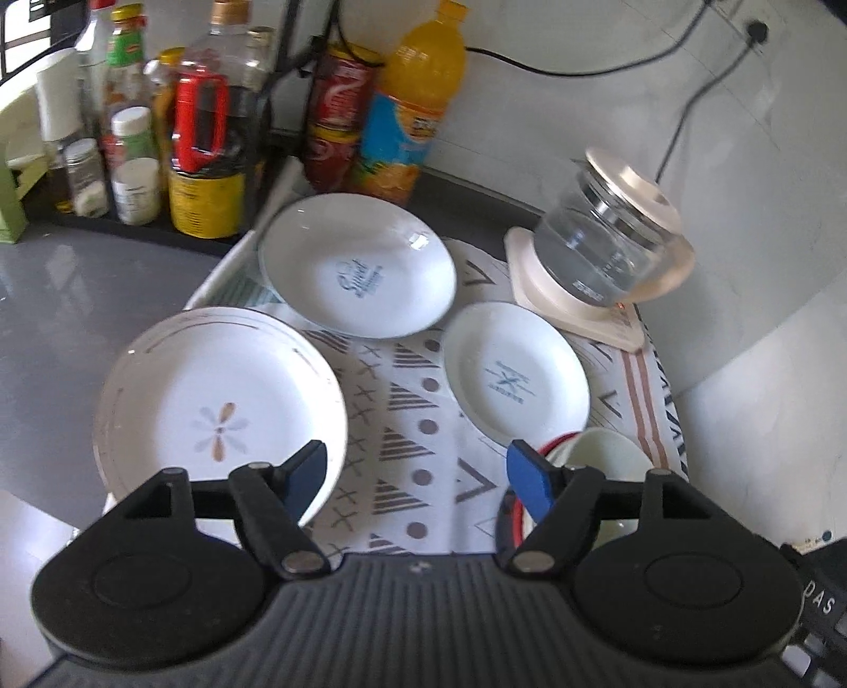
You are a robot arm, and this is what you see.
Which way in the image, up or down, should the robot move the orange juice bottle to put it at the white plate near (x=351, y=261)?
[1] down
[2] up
[1] down
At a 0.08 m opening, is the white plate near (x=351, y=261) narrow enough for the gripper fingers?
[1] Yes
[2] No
[2] No
